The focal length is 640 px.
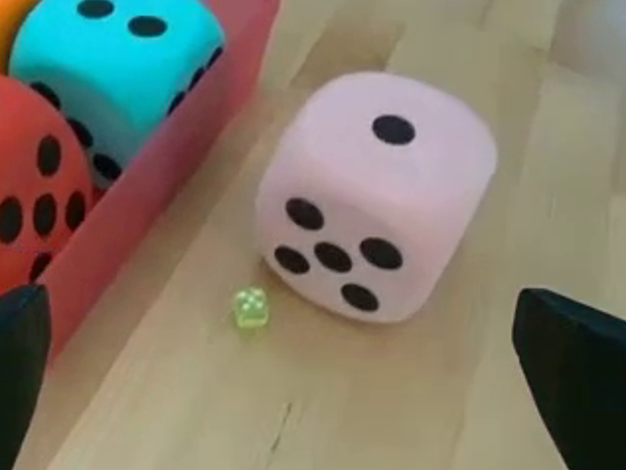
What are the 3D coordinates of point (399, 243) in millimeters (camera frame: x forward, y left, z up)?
(241, -30, -3)

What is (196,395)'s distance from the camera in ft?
0.860

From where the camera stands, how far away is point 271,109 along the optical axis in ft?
1.210

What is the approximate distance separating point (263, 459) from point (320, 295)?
0.242ft

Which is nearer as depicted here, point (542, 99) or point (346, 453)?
point (346, 453)

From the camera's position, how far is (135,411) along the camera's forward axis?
254 mm

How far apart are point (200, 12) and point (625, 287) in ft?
0.785

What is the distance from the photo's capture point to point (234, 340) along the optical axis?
280 mm

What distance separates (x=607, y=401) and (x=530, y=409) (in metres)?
0.203

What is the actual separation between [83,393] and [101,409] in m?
0.011

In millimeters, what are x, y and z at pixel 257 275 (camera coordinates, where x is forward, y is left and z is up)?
(302, 27, -19)

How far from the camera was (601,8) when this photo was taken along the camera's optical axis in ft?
1.550

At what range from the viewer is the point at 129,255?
295 mm

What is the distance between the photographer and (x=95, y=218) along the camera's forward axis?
234mm

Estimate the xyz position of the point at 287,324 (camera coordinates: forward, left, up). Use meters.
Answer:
(0.289, 0.013, -0.040)

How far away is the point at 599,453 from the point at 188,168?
256 mm

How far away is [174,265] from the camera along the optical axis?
0.298 m

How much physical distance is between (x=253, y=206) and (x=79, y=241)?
112 millimetres

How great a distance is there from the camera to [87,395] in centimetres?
25.5

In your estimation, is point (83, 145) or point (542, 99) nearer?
point (83, 145)
